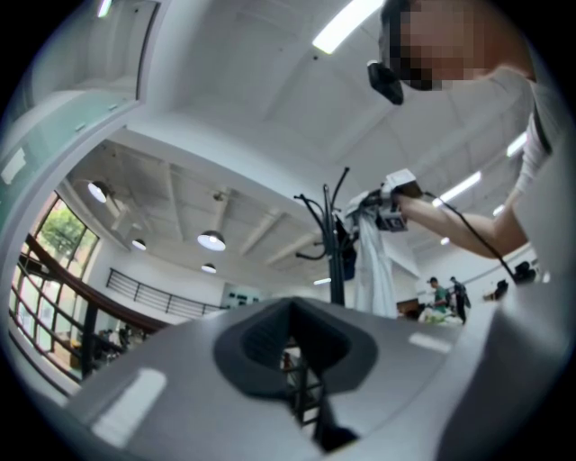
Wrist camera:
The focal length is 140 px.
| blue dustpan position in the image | Not found |
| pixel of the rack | [337, 257] |
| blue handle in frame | No |
